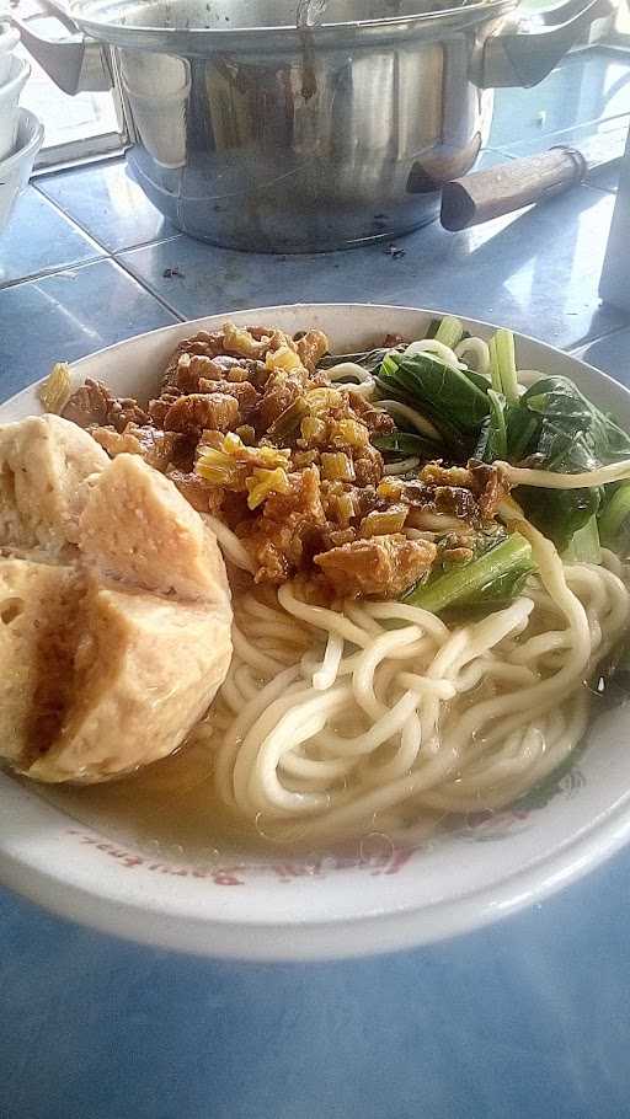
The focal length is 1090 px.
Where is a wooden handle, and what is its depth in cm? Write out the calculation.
Position in the image: (510, 187)
Endpoints: (441, 214), (585, 160)
Size in the image = √((585 − 441)² + (214 − 160)²) = 154 px
Actual size ≈ 9.1 cm
Distance = focal length × actual size ÷ size in the image = 1090 × 9.1 ÷ 154 = 64.4 cm
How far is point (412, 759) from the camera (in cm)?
39.6
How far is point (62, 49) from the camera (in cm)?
60.5
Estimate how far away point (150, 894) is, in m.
0.332
